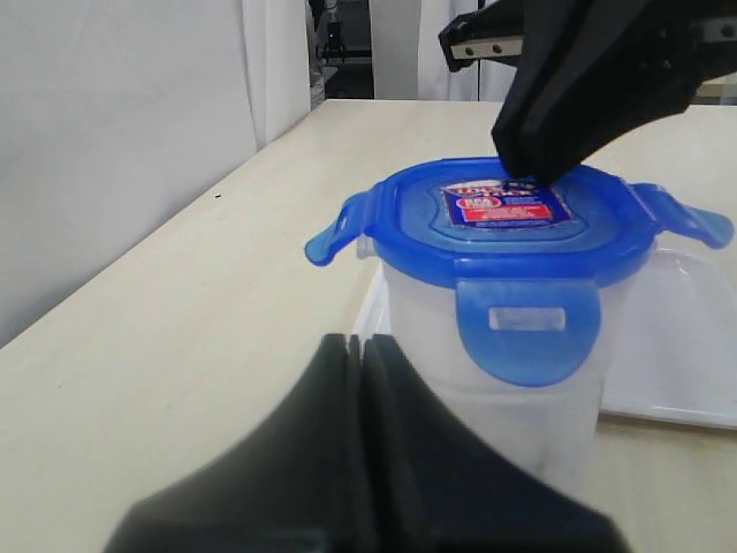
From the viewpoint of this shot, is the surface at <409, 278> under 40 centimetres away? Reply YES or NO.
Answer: YES
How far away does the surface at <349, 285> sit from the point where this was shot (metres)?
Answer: I'd say 0.461 metres.
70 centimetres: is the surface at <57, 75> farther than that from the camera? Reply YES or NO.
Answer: NO
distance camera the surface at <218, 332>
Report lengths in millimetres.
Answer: That's 417 millimetres.
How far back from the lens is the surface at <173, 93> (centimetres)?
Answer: Somewhere near 59.3 centimetres.
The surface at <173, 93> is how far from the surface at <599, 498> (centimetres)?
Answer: Roughly 52.7 centimetres in a straight line.
